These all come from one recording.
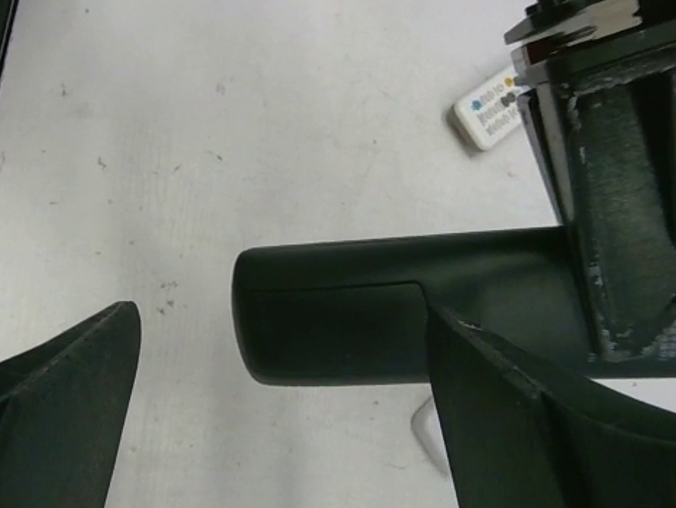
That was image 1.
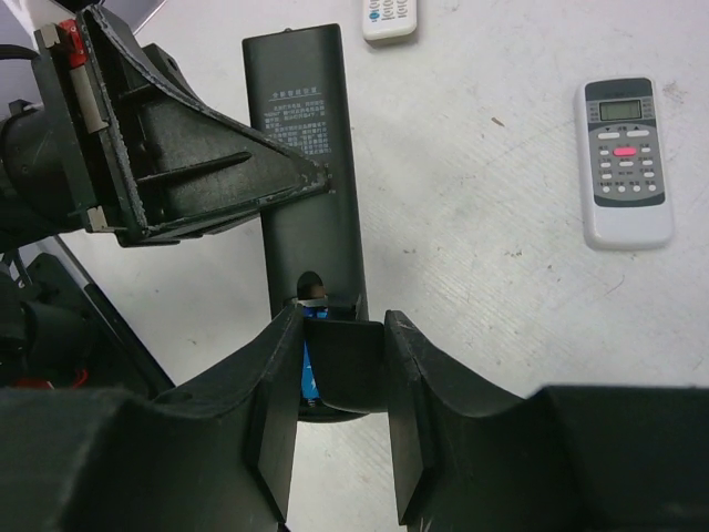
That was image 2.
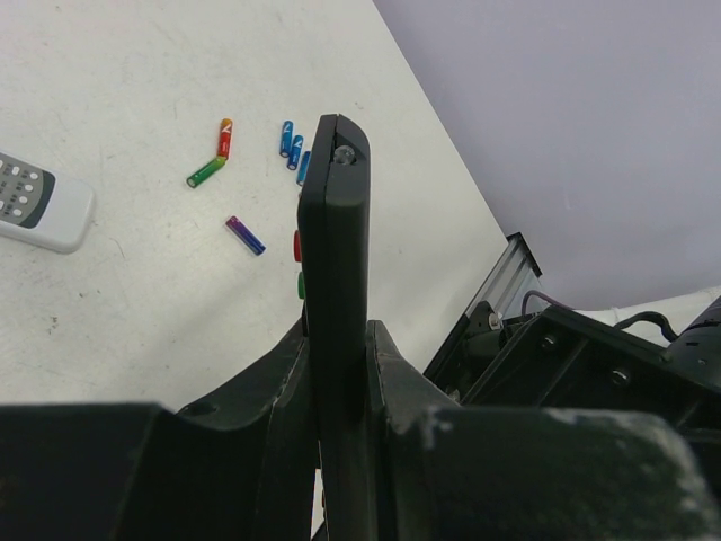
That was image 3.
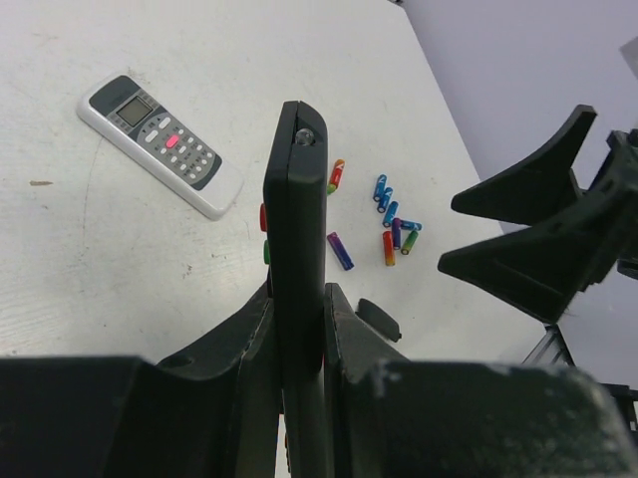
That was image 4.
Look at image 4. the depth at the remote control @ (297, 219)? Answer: I'd say 3.4 in.
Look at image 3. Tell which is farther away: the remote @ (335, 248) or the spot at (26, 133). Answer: Looks like the spot at (26, 133).
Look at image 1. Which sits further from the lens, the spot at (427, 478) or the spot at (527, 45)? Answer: Probably the spot at (427, 478).
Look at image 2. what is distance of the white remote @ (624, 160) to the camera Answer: 12.1 in, roughly.
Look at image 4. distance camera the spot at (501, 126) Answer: 29.2 in or so.
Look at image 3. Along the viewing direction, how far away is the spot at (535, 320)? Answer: 7.5 in or so.
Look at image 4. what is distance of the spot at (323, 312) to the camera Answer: Somewhere near 4.3 in.
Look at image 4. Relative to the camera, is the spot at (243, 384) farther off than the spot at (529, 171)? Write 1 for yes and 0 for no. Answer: 0
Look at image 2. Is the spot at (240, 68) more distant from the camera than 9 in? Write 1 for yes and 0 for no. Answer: 1
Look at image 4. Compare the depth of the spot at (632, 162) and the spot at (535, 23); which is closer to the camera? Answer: Pretty sure it's the spot at (632, 162).
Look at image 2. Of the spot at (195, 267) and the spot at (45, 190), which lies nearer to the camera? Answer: The spot at (45, 190) is nearer.
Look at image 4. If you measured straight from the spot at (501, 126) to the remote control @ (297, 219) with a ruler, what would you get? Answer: My estimate is 30.6 in.
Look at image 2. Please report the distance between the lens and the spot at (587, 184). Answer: Maybe 12.3 in.
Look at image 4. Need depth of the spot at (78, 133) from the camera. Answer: Roughly 11.1 in.
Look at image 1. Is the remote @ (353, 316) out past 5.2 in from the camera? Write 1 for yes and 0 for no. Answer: 1
